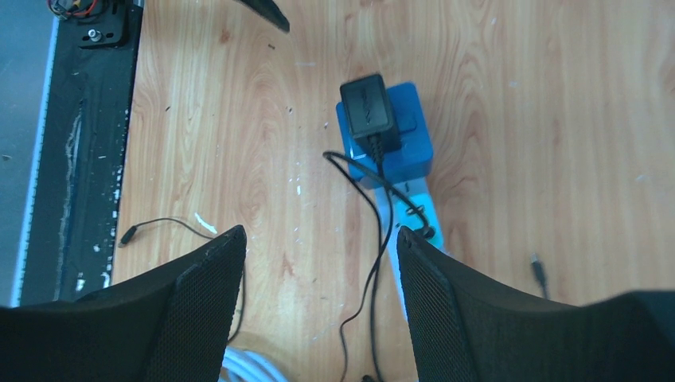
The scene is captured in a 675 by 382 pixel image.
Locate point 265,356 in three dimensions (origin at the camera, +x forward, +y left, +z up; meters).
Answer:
(0.323, 0.065, -0.158)

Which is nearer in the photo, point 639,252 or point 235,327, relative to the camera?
point 639,252

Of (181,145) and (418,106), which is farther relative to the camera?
(181,145)

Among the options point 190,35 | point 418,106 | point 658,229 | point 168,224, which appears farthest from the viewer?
point 190,35

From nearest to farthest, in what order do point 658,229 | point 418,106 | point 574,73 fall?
point 418,106, point 658,229, point 574,73

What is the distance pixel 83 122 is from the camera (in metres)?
0.408

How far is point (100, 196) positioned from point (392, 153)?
34.9 cm

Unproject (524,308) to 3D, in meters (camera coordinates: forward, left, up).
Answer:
(0.063, -0.035, -0.022)

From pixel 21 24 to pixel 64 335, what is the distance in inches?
23.71

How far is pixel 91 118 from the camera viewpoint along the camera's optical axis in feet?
1.336

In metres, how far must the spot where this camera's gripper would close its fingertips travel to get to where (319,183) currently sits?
0.188

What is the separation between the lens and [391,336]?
30.1cm

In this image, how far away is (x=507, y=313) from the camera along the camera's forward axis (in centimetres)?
5.5

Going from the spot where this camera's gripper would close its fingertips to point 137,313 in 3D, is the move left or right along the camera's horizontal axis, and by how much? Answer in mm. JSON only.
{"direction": "left", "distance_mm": 33}

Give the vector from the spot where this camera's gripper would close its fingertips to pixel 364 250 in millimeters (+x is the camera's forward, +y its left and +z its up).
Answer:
(167, -33, -37)

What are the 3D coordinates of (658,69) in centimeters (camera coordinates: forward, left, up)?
(28.3, -27.0, 9.9)

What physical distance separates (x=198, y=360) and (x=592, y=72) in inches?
14.22

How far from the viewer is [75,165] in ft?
1.316

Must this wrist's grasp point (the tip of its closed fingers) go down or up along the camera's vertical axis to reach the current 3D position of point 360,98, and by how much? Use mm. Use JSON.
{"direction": "up", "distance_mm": 71}

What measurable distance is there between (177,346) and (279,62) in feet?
1.081

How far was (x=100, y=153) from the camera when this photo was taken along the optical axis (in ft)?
1.307

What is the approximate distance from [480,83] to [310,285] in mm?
246

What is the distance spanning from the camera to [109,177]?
0.391 m

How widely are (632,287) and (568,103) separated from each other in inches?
6.21

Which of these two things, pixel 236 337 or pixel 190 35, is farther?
pixel 190 35

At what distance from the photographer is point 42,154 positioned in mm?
414

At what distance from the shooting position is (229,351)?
0.982ft
